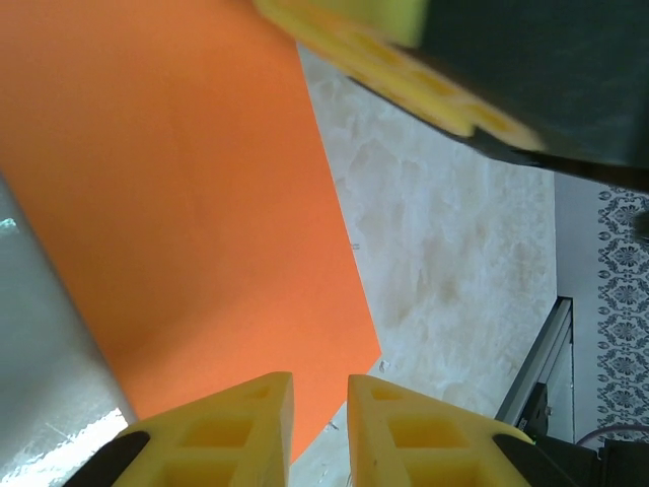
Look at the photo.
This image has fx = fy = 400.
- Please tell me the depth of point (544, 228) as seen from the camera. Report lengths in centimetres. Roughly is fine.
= 47
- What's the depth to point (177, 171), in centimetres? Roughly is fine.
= 12
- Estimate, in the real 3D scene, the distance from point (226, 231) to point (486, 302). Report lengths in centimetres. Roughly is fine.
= 26
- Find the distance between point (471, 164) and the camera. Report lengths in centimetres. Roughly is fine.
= 29
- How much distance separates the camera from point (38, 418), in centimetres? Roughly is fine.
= 9
